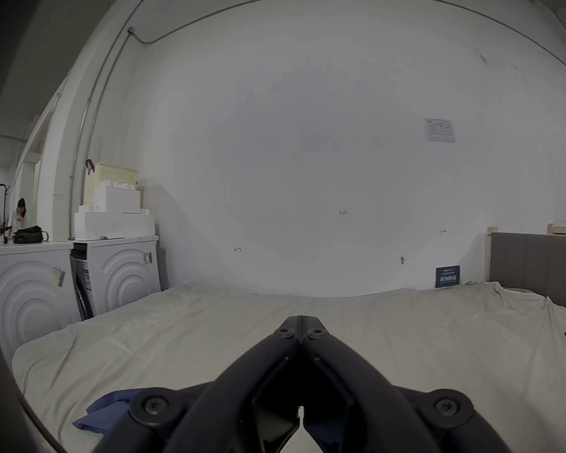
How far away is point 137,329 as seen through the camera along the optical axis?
2.093ft

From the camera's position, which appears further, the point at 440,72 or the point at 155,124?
the point at 155,124

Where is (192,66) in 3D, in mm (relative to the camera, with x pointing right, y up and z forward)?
(-829, 1395, 1423)

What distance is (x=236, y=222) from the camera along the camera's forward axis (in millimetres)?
1292

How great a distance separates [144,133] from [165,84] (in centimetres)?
50.7

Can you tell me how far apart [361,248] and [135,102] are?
2.443 meters

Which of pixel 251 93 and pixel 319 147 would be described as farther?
pixel 251 93

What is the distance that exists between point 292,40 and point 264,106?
26.06 inches

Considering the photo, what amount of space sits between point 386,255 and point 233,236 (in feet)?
3.007

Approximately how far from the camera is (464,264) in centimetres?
95.0

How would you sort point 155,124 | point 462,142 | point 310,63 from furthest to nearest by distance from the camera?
1. point 155,124
2. point 310,63
3. point 462,142

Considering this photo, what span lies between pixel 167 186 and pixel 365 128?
1.419 m

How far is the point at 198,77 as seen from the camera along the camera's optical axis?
1.402 m

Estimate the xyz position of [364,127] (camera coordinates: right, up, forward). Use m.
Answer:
(0.475, 0.592, 1.106)

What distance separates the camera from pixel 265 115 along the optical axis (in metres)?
1.254

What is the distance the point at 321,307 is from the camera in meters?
0.940

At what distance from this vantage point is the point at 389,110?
3.492ft

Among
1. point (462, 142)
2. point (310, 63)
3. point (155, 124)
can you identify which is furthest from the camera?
point (155, 124)

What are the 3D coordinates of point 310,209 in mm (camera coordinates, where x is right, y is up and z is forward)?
(154, 97, 1184)

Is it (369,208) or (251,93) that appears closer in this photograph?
(369,208)

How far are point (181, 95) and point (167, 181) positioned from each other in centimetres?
74.9

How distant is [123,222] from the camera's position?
1.066 m

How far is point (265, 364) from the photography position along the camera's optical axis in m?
0.069
